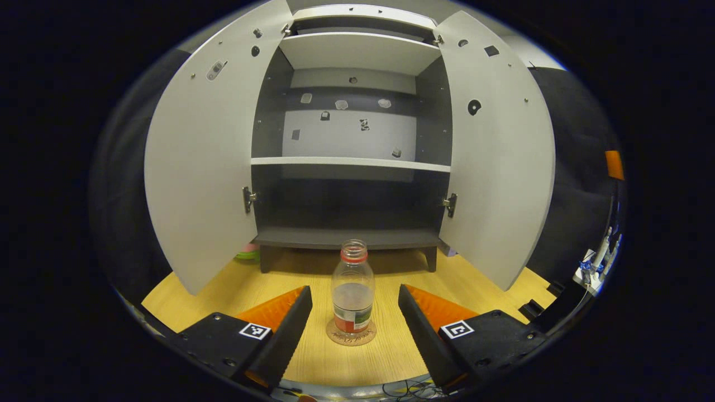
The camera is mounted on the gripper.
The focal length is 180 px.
**Determine whether pixel (355, 166) is positioned at a distance of less than 30 centimetres from the camera. (Y/N)**
N.

**Determine whether pixel (473, 286) is positioned at a distance of less than 15 centimetres from the camera. (Y/N)**
N.

**Determine whether pixel (443, 270) is positioned at a distance of less than 20 centimetres from the camera. (Y/N)**
N.

**Determine whether pixel (296, 215) is positioned at a distance of less than 30 centimetres from the camera. (Y/N)**
N.

**Determine whether pixel (477, 202) is positioned at a distance of less than 10 centimetres from the camera. (Y/N)**
N.

**Determine whether pixel (499, 151) is positioned at a distance of less than 46 centimetres from the camera. (Y/N)**
Y.

**Quick one: depth of pixel (239, 215)?**
28.5 centimetres.

**What is the distance between pixel (473, 286) and pixel (499, 151), measured point to point?**
38.1 centimetres.

